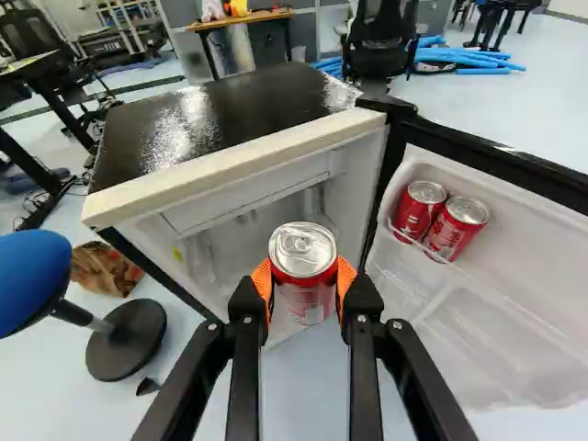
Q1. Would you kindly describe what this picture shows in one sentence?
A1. A gripper with orange-tipped fingers holds a red and silver can in front of an open mini fridge with two more red cans in its door, in a room with chairs and tables.

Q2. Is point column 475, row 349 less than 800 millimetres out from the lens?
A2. yes

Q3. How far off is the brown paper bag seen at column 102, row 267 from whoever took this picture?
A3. 932 millimetres

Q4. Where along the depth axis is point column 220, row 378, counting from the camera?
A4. 800 millimetres

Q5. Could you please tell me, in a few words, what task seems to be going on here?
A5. Moving a drink can at a mini fridge

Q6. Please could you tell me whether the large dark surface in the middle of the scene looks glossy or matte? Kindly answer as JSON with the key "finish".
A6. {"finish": "glossy"}

